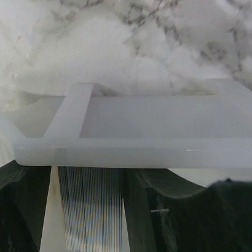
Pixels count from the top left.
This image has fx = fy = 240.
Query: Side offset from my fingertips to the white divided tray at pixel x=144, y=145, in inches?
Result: About 0.9 inches to the right, I think.
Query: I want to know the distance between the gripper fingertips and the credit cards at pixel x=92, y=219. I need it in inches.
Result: I estimate 1.7 inches.
